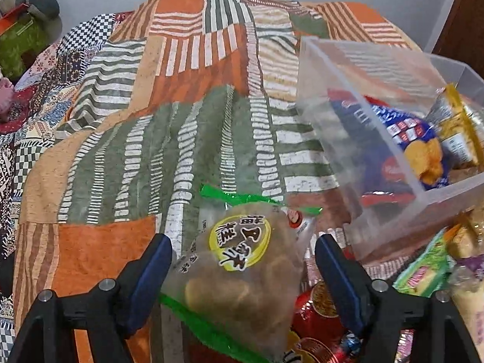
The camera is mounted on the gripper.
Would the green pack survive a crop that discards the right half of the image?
no

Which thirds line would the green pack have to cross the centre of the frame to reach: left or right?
left

